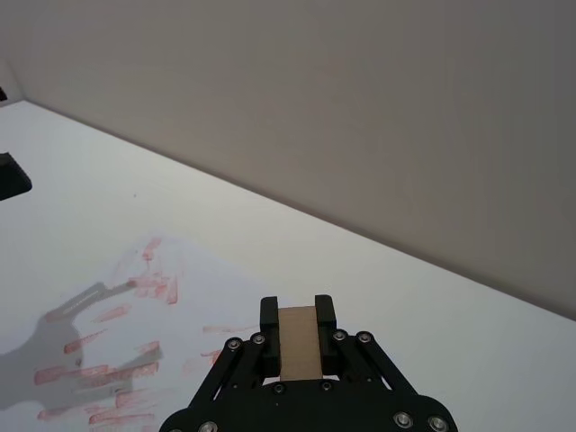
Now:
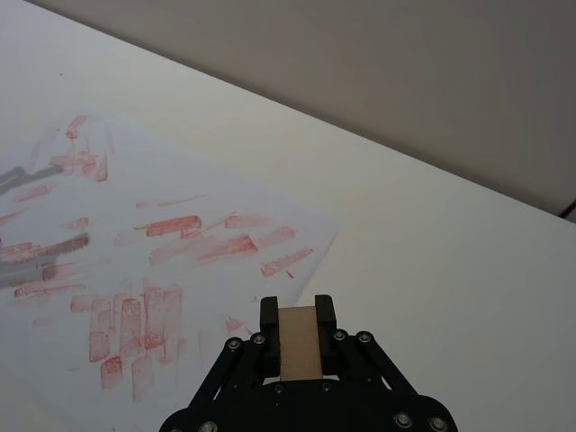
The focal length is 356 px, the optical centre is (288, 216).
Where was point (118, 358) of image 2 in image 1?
out of view
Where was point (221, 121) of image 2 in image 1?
[280, 245]
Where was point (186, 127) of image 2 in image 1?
[248, 251]
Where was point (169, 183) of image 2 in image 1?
[234, 308]
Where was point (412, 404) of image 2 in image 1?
on the gripper
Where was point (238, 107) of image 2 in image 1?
[294, 232]
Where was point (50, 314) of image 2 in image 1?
out of view
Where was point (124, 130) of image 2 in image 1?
[193, 254]
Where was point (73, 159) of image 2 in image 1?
[147, 281]
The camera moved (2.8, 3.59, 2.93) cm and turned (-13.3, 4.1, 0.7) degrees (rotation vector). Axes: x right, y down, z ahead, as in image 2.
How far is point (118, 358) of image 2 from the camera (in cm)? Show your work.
Match in image 1: out of view, so can't triangulate
Estimated depth ≈ 22.2 cm
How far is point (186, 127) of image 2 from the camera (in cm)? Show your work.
Match in image 1: (248, 251)
Lens distortion: small
Corrected for the turn = (248, 251) rotated by (13.3, -4.1, -0.7) degrees = (222, 169)
Parallax in y = 169 - 127 = 42 px
Pixels from centre = 169 - 216 = -47 px
Depth = (focal length · move down - pixels from centre · move ahead) / parallax = (356 · 3.59 - (-47) · 2.93) / 42 = (1278.04 - (-137.71)) / 42 = 1415.75 / 42 = 33.7 cm
